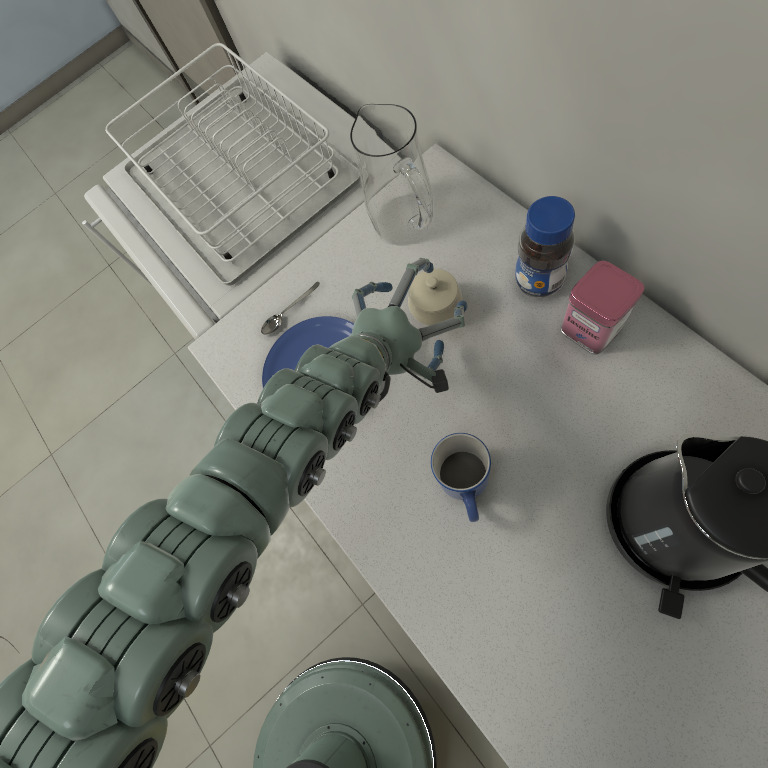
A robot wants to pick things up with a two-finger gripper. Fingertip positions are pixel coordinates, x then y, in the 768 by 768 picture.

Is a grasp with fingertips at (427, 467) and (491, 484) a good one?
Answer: Yes

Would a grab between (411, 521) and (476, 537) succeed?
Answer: No

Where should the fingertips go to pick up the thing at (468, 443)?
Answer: [[427, 466], [491, 485]]

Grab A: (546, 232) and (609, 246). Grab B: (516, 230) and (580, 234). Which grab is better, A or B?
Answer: B

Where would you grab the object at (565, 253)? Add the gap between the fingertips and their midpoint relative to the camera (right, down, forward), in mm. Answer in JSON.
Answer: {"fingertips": [[518, 229], [578, 235]], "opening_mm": 83, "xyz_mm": [235, -218, 741]}

